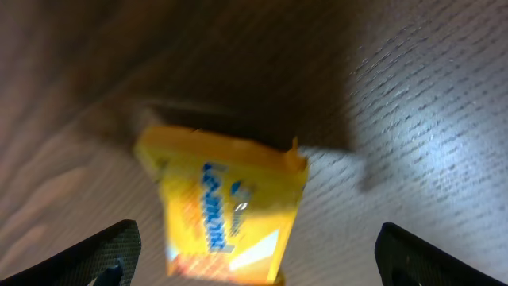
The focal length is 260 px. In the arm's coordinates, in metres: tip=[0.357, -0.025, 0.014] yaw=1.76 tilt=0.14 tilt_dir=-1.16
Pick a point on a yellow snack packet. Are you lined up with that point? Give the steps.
Yellow snack packet: pixel (232, 181)
Going straight down, the gripper lands at: (253, 234)
Offset right in the image ≈ -0.008 m
Offset up in the image ≈ 0.023 m
Image right, in the arm's axes = (cos(yaw), sin(yaw)) = (cos(1.76), sin(1.76)) = (-0.188, 0.982)
Image up, in the arm's axes = (-sin(yaw), cos(yaw)) = (-0.982, -0.188)
Move = offset right · image right + offset up · image up = -0.008 · (-0.188, 0.982) + 0.023 · (-0.982, -0.188) = (-0.021, -0.012) m
Target = tip + move = (0.357, -0.025) + (-0.021, -0.012) = (0.336, -0.037) m
Distance to move = √((-0.021)² + (-0.012)²) = 0.024 m
Lined up (within 0.02 m)? 0.024 ≥ 0.02, so no
